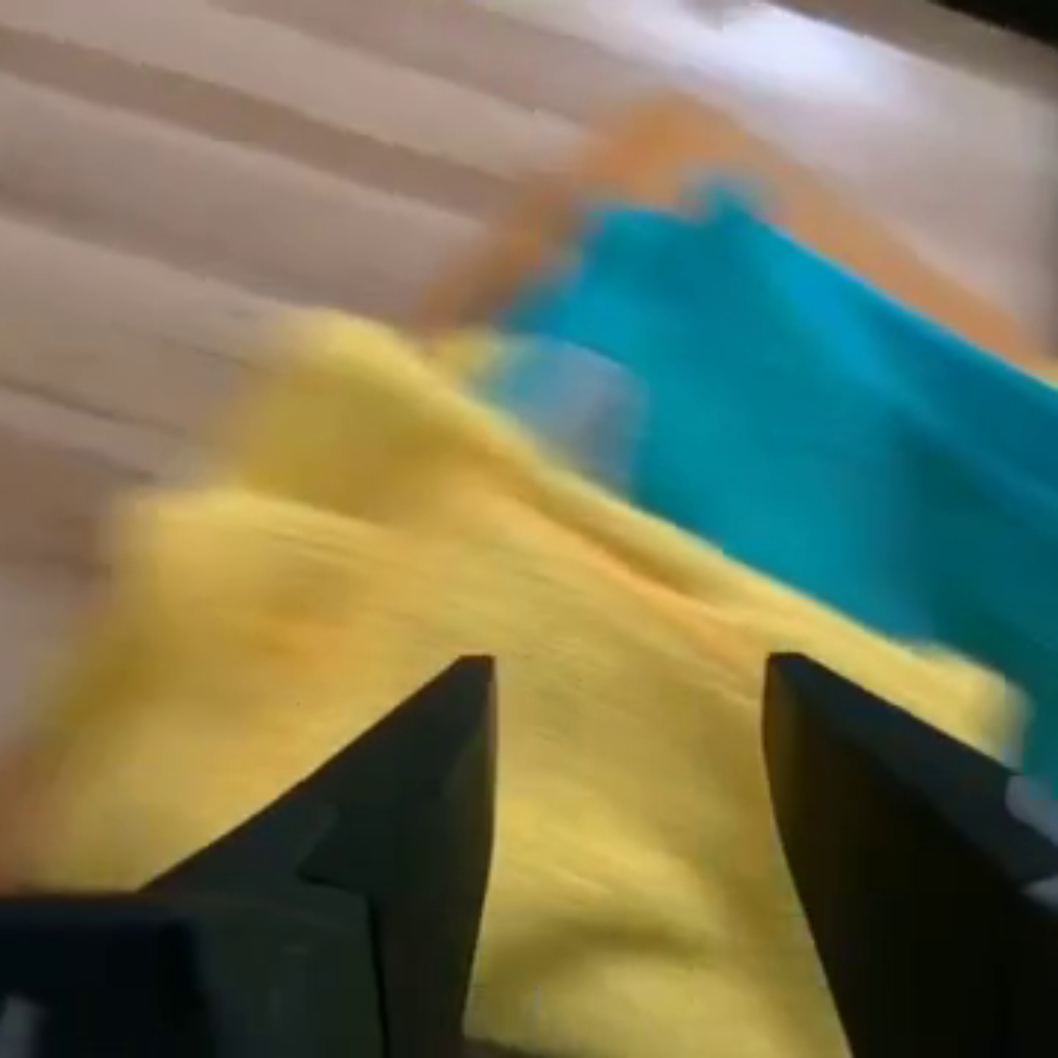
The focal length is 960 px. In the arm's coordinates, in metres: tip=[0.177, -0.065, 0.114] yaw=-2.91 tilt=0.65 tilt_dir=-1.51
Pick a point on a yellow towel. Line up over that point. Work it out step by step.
Yellow towel: pixel (451, 592)
Where the gripper would land: (566, 734)
Error right in the image ≈ -0.021 m
Error up in the image ≈ 0.024 m
Image right, in the arm's axes = (cos(yaw), sin(yaw)) = (cos(-2.91), sin(-2.91)) = (-0.973, -0.230)
Image up, in the arm's axes = (-sin(yaw), cos(yaw)) = (0.230, -0.973)
Move = error right · image right + error up · image up = -0.021 · (-0.973, -0.230) + 0.024 · (0.230, -0.973) = (0.026, -0.019) m
Target = tip + move = (0.177, -0.065) + (0.026, -0.019) = (0.203, -0.084) m
Length of the move = √(0.026² + (-0.019)²) = 0.032 m
Already lined up (within 0.02 m)? 0.032 ≥ 0.02, so no
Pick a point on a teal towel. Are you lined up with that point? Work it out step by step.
Teal towel: pixel (859, 442)
Where the gripper would land: (566, 734)
Error right in the image ≈ 0.065 m
Error up in the image ≈ 0.064 m
Image right, in the arm's axes = (cos(yaw), sin(yaw)) = (cos(-2.91), sin(-2.91)) = (-0.973, -0.230)
Image up, in the arm's axes = (-sin(yaw), cos(yaw)) = (0.230, -0.973)
Move = error right · image right + error up · image up = 0.065 · (-0.973, -0.230) + 0.064 · (0.230, -0.973) = (-0.049, -0.077) m
Target = tip + move = (0.177, -0.065) + (-0.049, -0.077) = (0.128, -0.142) m
Length of the move = √((-0.049)² + (-0.077)²) = 0.091 m
Lined up (within 0.02 m)? 0.091 ≥ 0.02, so no
